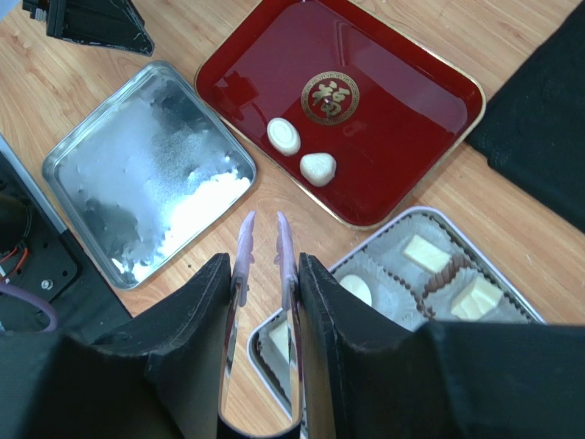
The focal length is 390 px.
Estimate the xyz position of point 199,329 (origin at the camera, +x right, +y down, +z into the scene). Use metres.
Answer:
(-0.019, 0.022, 0.078)

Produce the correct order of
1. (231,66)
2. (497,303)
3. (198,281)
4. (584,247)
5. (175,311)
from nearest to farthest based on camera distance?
1. (175,311)
2. (198,281)
3. (497,303)
4. (584,247)
5. (231,66)

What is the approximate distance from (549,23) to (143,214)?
1.369 ft

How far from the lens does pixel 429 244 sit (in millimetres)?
325

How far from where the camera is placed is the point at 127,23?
31.7 centimetres

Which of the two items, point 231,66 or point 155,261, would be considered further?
point 231,66

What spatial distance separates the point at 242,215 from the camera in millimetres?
376

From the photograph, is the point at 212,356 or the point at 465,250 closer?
the point at 212,356

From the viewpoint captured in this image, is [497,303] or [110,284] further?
[110,284]

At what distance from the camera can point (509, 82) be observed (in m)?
0.36

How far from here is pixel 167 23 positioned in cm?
43.0

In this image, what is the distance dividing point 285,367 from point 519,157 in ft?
0.85

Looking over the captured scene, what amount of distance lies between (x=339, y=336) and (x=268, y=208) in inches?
12.01

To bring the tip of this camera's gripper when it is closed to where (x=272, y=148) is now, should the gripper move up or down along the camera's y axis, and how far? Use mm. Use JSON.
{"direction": "up", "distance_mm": 85}

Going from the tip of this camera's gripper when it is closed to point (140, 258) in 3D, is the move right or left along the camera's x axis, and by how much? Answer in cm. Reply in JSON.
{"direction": "left", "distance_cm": 14.0}

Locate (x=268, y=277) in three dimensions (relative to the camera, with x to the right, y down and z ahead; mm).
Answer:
(-23, 53, 362)

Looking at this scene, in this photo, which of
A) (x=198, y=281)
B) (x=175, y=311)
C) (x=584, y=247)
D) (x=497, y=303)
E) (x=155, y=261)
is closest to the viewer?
(x=175, y=311)

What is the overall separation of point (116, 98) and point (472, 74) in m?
0.36

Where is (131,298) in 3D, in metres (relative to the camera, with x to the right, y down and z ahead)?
(-0.160, 0.078, 0.378)

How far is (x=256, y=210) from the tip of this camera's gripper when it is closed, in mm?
228

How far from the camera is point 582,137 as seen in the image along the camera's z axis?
1.101ft

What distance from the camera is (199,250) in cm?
37.7

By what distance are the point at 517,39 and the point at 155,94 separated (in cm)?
35.5

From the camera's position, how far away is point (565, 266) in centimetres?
32.8

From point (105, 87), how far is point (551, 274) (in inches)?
18.56

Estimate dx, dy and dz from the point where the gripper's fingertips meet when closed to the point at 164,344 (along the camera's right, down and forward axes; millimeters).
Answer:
(-9, 5, -84)

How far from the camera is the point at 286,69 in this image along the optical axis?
0.39 m
